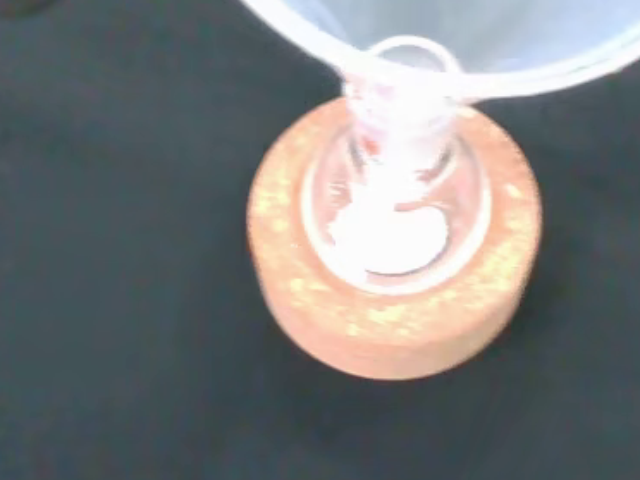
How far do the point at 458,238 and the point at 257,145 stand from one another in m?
0.081

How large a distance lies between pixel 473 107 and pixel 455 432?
0.106 metres

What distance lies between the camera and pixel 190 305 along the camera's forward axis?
1.013ft

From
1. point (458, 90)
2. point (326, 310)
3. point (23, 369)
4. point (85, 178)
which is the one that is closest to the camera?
point (458, 90)

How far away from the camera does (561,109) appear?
33.1 cm

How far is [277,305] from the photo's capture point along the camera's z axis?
11.51 inches

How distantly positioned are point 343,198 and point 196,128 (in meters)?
0.077

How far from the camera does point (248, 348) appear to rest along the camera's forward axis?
0.303m

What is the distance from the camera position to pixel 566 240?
0.312 metres

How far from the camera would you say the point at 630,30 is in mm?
164

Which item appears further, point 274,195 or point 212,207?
point 212,207

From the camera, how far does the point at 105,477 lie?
28.9 centimetres

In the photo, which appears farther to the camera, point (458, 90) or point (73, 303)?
point (73, 303)

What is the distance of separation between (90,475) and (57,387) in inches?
1.08

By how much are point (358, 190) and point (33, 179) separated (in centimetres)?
11.5

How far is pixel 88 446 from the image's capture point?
0.960 ft

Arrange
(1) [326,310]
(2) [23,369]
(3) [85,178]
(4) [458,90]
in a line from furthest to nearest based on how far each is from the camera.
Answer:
(3) [85,178] → (2) [23,369] → (1) [326,310] → (4) [458,90]

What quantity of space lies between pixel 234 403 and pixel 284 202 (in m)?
0.059

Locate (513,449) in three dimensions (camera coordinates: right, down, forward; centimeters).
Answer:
(5.3, 5.8, 28.7)

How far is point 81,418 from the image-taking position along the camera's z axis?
29.6 cm

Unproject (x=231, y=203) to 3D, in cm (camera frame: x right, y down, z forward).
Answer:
(-2.7, -1.1, 32.2)

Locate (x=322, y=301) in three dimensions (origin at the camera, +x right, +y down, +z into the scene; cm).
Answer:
(0.1, 1.7, 27.9)

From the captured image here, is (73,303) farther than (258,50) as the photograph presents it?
No
